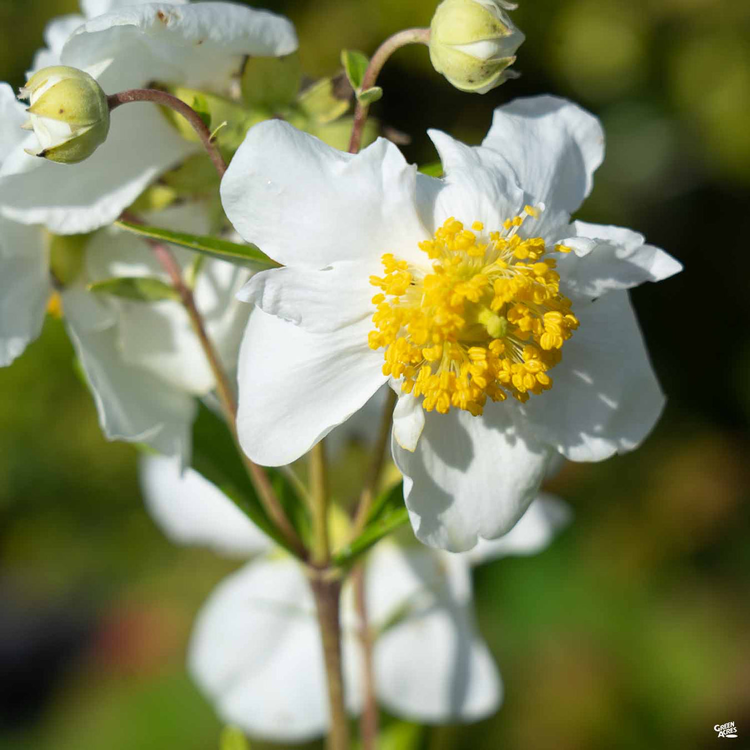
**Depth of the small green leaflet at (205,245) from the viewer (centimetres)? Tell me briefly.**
The distance between the lens and the small green leaflet at (205,245) is 16.9 centimetres.

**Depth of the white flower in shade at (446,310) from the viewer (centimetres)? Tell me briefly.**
The distance between the lens and the white flower in shade at (446,310) is 16.7 centimetres.

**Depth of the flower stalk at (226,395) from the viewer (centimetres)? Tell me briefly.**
The distance between the lens and the flower stalk at (226,395) is 18.8 centimetres.

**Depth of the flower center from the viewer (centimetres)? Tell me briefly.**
The distance between the lens and the flower center is 17.1 centimetres.

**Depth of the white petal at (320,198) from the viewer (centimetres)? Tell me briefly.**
The distance between the lens and the white petal at (320,198) is 16.4 centimetres.

